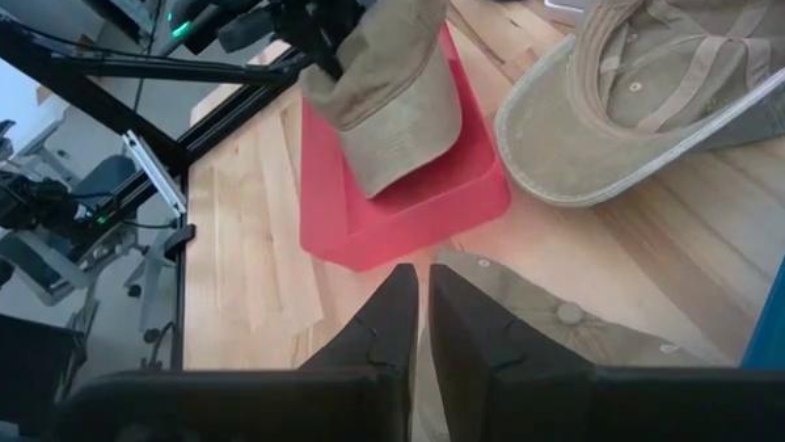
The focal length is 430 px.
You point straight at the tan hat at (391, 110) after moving 0.5cm to the left and 0.6cm up.
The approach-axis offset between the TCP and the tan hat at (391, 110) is 28.3cm.
